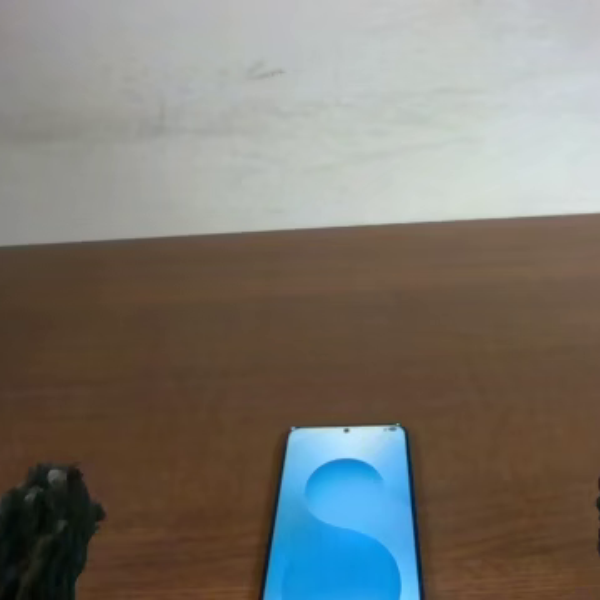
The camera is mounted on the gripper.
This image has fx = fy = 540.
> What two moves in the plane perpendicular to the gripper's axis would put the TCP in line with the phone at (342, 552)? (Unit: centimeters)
0.3 cm to the left, then 16.0 cm down
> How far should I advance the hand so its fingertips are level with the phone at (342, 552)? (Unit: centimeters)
11.7 cm
